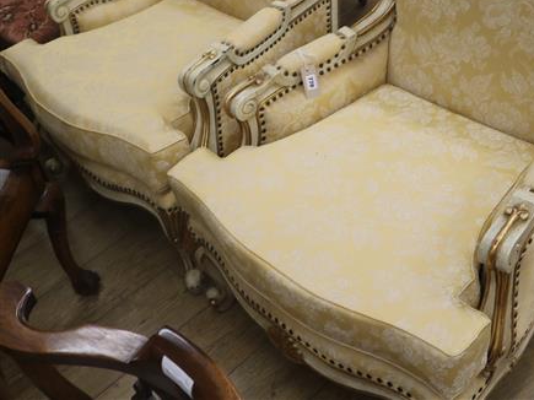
> Report the point-to-point distance between the chair seat cushion at (365, 225) and the point at (324, 189).
A) 5 centimeters B) 8 centimeters C) 12 centimeters D) 18 centimeters
C
> Which one is farther, camera-wise: the point at (114, 287) or the chair seat cushion at (365, 225)?
A) the point at (114, 287) B) the chair seat cushion at (365, 225)
A
> I want to know how far the point at (416, 126) is from the point at (114, 287).
A) 49 centimeters B) 77 centimeters C) 31 centimeters
B
> How much distance separates the camera from the point at (324, 189)?
A) 694 centimeters B) 459 centimeters C) 303 centimeters D) 201 centimeters
D
